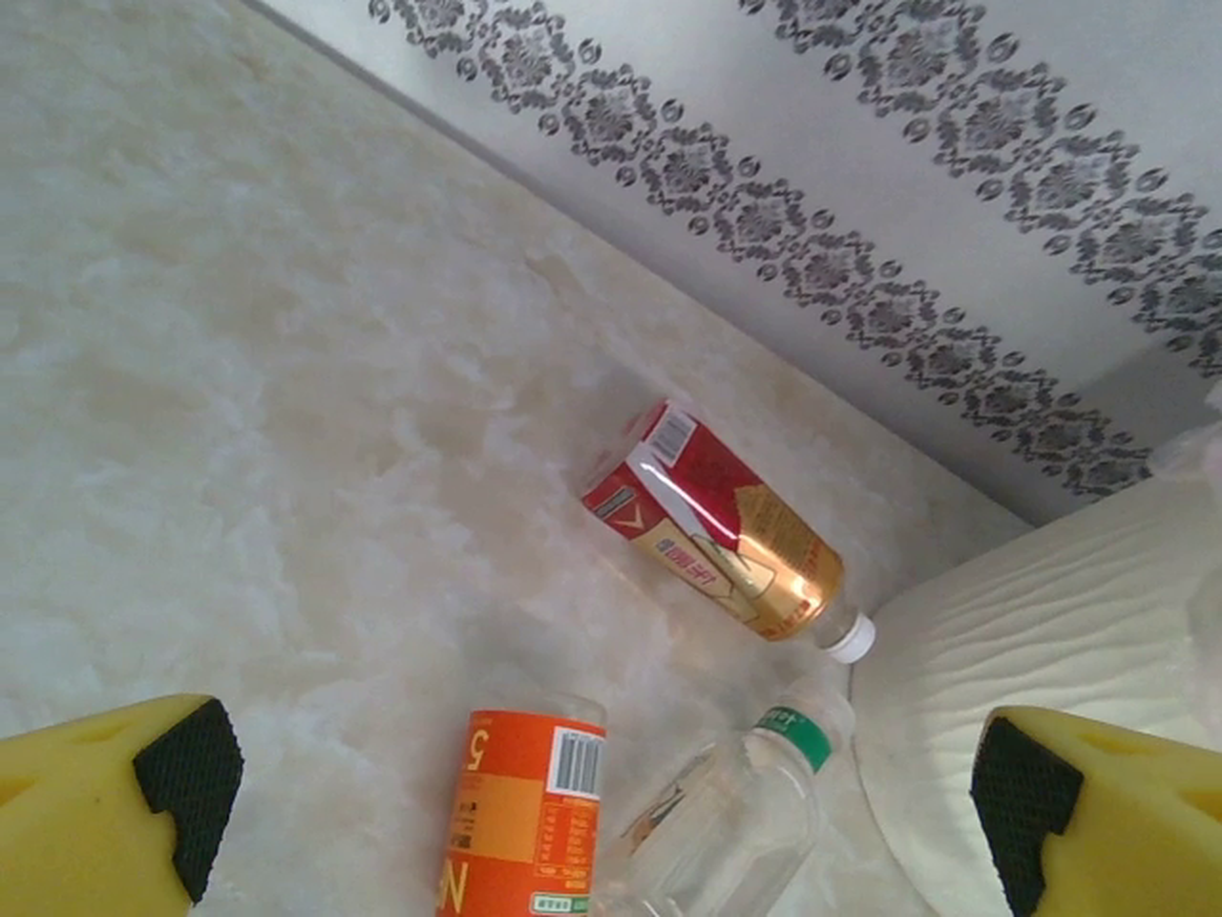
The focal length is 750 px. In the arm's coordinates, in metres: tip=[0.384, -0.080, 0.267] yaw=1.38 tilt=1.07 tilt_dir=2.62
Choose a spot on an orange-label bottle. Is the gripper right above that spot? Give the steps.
Orange-label bottle: at (524, 820)
Going straight down, the gripper lands at: (264, 840)
Offset right in the picture ≈ 0.080 m
Offset up in the picture ≈ 0.007 m
Picture right, in the arm's axes = (cos(yaw), sin(yaw)) = (cos(1.38), sin(1.38)) = (0.190, 0.982)
Picture up, in the arm's axes = (-sin(yaw), cos(yaw)) = (-0.982, 0.190)
Move = offset right · picture right + offset up · picture up = 0.080 · (0.190, 0.982) + 0.007 · (-0.982, 0.190) = (0.008, 0.080) m
Goal = tip + move = (0.384, -0.080) + (0.008, 0.080) = (0.392, 0.000) m
Distance to move = √(0.008² + 0.080²) = 0.080 m
Lined up (within 0.02 m)? 0.080 ≥ 0.02, so no
